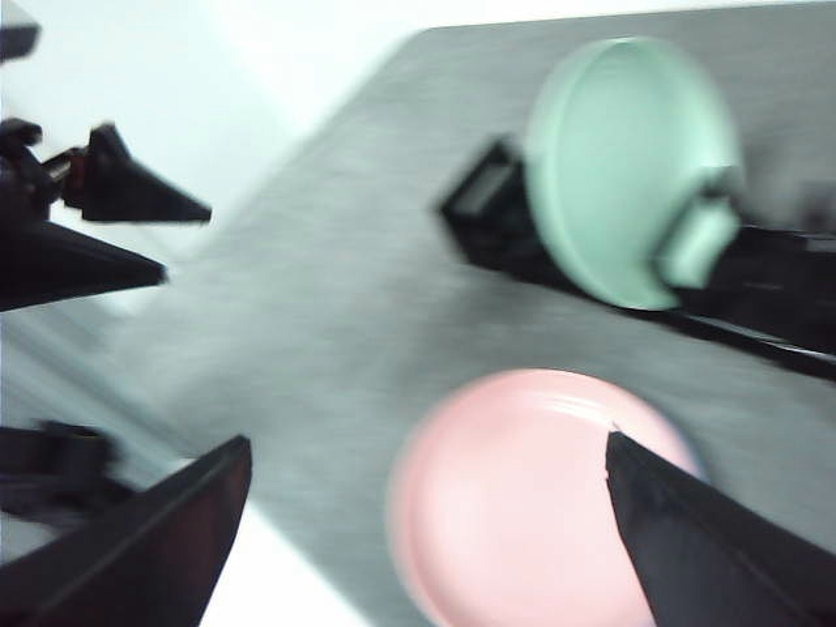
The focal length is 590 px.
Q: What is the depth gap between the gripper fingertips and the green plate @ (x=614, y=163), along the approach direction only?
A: approx. 35.9 cm
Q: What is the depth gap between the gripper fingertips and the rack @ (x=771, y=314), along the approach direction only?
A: approx. 28.1 cm
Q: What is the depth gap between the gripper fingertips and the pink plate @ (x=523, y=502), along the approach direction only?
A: approx. 24.1 cm
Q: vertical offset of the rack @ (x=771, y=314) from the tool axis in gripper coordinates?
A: down: 7.9 cm
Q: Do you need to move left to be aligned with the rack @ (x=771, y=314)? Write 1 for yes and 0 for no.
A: 0
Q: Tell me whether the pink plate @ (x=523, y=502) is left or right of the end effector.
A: right
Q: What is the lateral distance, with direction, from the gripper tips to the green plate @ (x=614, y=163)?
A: right: 14.2 cm
